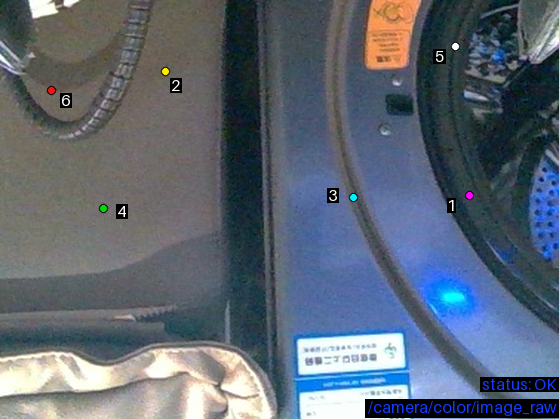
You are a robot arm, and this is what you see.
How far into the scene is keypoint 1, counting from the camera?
~0.368 m
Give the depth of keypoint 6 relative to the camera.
~0.372 m
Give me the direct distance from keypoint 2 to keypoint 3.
~0.146 m
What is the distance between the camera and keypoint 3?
~0.354 m
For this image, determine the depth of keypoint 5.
~0.401 m
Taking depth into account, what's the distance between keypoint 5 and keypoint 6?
~0.267 m
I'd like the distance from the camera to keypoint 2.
~0.383 m
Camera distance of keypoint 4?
~0.350 m
